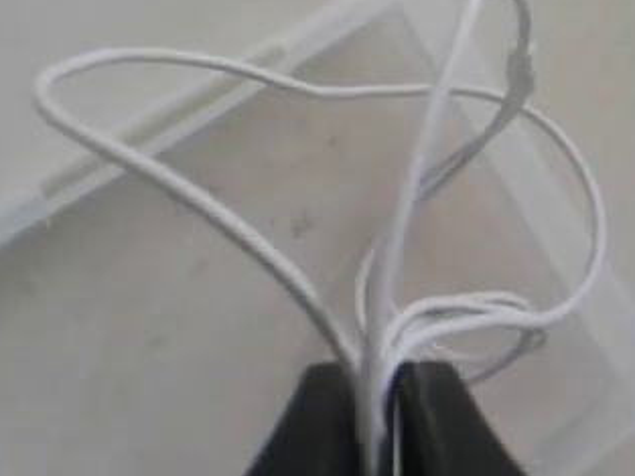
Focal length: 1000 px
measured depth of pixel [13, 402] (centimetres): 17.6
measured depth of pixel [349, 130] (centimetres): 19.0
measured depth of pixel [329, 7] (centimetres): 18.9
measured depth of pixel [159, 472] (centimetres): 18.2
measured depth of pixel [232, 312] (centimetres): 18.5
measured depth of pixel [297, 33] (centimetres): 18.7
